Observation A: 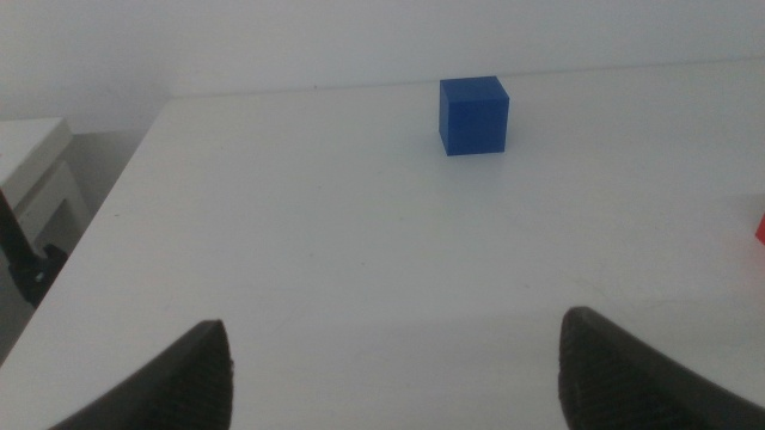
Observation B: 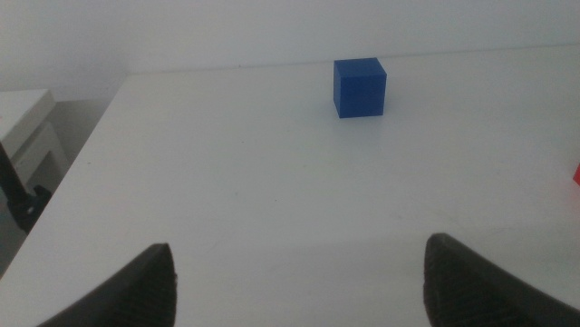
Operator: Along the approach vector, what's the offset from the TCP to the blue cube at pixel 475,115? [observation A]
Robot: 13.5 inches
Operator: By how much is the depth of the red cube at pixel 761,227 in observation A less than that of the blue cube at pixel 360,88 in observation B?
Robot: 3.4 inches
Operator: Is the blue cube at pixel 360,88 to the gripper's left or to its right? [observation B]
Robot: right
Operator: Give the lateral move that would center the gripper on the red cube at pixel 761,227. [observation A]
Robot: right: 9.7 inches
